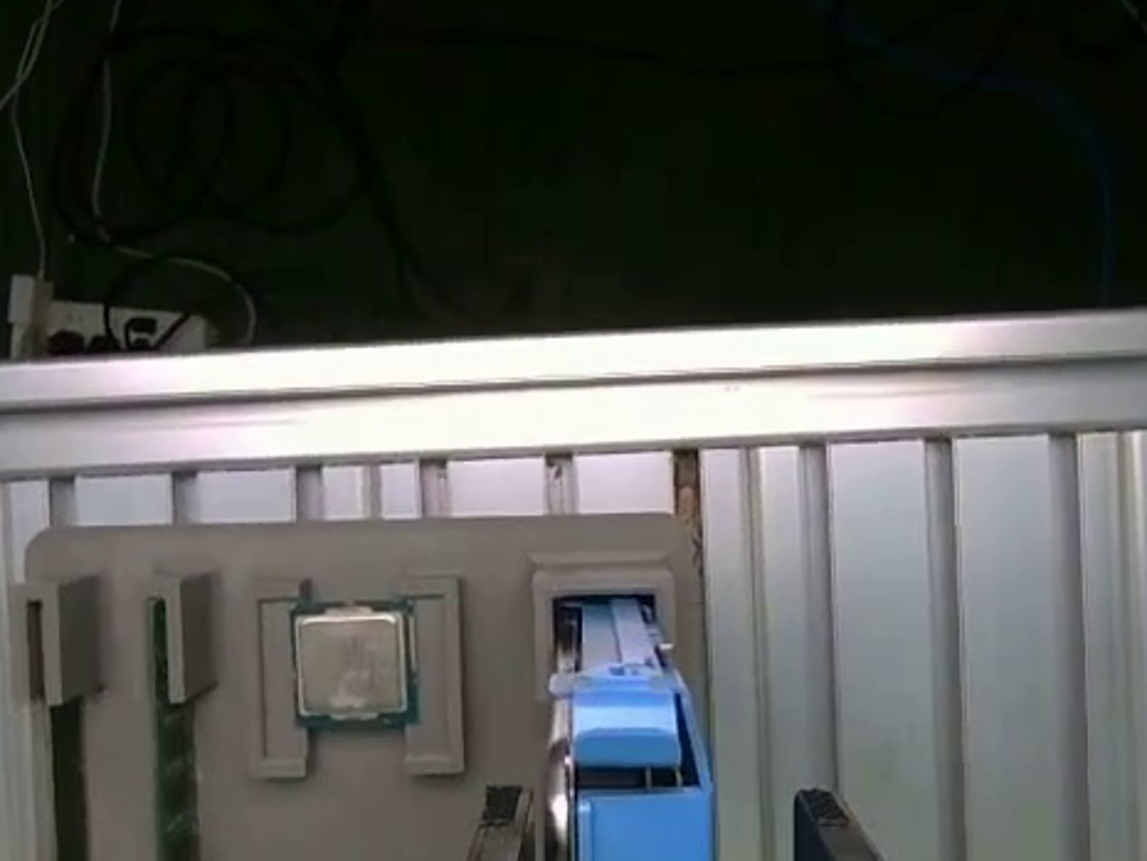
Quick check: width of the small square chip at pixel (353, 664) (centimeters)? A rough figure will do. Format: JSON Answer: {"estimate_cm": 3}
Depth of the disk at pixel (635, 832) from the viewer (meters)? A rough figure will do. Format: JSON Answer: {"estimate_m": 0.15}
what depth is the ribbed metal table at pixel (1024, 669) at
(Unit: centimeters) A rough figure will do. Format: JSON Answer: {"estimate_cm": 31}
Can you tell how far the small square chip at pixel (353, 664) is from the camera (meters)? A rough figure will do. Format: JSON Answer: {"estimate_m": 0.29}
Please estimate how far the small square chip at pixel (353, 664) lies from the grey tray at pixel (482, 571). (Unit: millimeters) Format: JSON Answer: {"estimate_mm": 47}
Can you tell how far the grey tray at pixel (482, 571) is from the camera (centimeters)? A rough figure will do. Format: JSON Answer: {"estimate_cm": 30}
